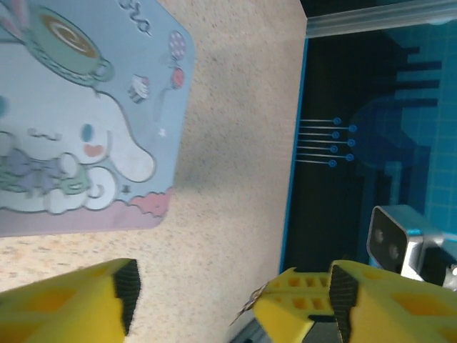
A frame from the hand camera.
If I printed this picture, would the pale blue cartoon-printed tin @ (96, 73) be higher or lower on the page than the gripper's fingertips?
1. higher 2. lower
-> 1. higher
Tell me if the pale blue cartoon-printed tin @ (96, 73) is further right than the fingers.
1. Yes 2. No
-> 2. No
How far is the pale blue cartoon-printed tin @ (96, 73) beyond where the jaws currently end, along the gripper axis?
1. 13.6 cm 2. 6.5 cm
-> 2. 6.5 cm
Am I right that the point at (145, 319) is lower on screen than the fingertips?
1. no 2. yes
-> 2. yes
